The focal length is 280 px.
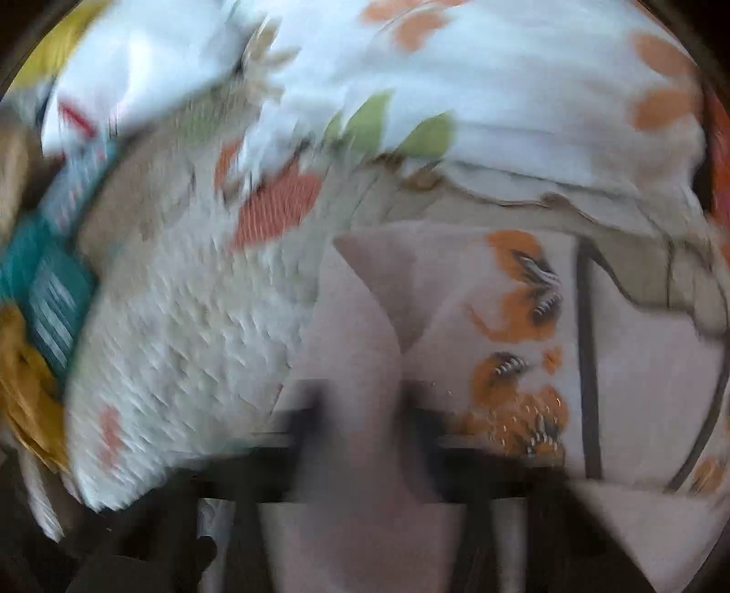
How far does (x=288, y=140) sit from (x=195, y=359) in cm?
19.6

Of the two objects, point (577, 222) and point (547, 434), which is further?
point (577, 222)

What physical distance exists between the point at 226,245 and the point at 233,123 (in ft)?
0.884

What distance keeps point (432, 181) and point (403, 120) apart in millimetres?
46

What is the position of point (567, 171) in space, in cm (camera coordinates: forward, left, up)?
(11.8, -12.5, 8.6)

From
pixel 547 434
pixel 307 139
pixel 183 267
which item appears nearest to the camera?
pixel 547 434

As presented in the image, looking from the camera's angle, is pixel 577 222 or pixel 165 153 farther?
pixel 165 153

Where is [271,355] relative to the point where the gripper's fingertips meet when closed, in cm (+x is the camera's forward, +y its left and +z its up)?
(4.0, 5.7, 1.0)

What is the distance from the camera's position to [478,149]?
0.138 m

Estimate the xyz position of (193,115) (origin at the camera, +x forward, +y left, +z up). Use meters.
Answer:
(0.327, 0.286, 0.340)

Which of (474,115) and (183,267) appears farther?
(183,267)

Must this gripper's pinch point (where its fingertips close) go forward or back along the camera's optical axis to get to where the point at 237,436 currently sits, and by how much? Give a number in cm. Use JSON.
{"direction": "forward", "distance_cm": 2.8}

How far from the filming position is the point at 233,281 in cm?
20.0

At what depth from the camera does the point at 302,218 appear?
7.70 inches

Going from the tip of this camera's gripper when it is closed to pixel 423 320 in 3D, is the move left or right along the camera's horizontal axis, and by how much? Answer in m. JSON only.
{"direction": "right", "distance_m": 0.029}

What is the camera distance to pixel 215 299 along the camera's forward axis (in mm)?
200

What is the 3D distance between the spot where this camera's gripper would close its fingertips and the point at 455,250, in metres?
0.085

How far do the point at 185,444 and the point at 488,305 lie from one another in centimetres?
22.4

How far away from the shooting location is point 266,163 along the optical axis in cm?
21.6

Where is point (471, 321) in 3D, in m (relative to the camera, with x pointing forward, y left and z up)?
(0.126, -0.053, -0.004)

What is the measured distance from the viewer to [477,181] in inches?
5.99

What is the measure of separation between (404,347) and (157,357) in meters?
0.210

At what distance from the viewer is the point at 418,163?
168 mm

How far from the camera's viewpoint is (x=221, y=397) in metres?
0.171

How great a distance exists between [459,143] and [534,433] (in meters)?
0.163

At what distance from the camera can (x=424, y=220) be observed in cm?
16.2

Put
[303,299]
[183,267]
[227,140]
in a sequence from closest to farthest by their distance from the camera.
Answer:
1. [303,299]
2. [183,267]
3. [227,140]
